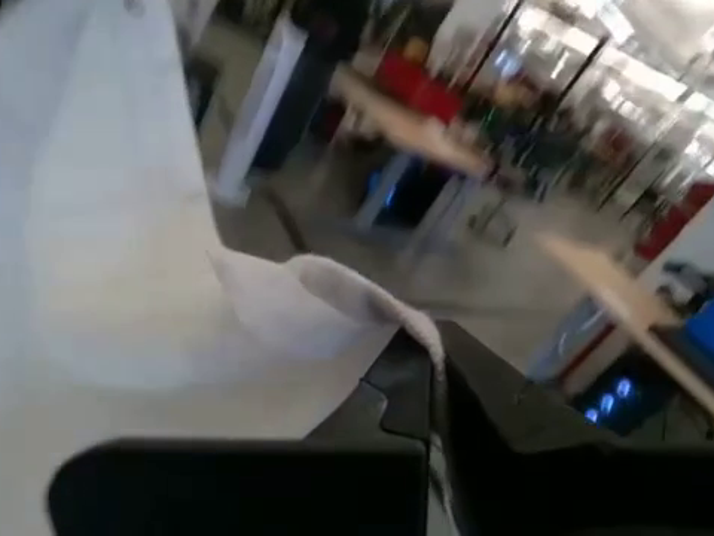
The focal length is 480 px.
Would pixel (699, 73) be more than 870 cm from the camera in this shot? No
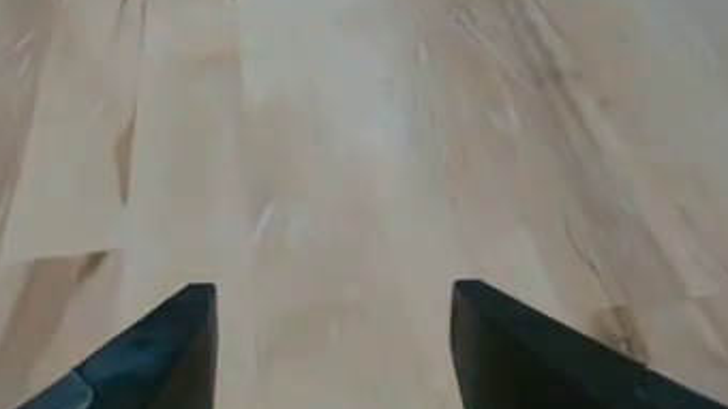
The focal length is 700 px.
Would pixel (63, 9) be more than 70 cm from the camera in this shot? No
